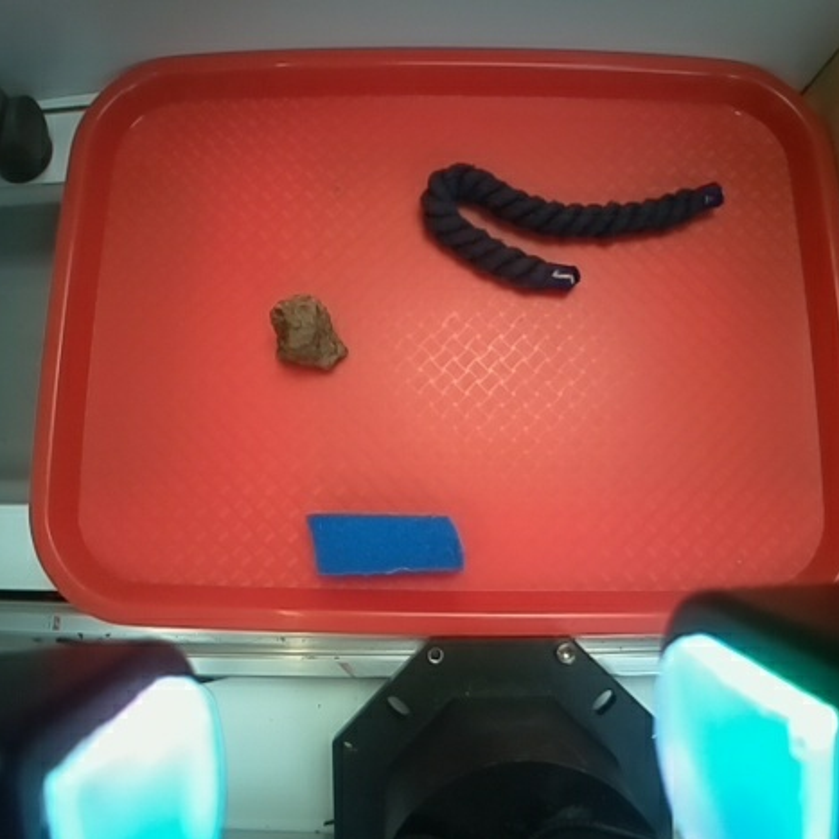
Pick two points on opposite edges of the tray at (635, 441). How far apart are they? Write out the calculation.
True size ≈ 29.3 cm
Edges: (451, 51), (451, 633)
Size in pixels = 633 - 51 = 582 px
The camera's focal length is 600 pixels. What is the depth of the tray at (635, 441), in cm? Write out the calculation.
Distance from the camera = focal length * true size / size in pixels = 600 * 29.3 / 582 = 30.2 cm
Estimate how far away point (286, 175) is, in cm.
30.4
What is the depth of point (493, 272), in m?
0.293
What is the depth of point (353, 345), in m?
0.295
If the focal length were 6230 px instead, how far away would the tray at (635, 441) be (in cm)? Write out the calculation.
Distance from the camera = focal length * true size / size in pixels = 6230 * 29.3 / 582 = 313.6 cm
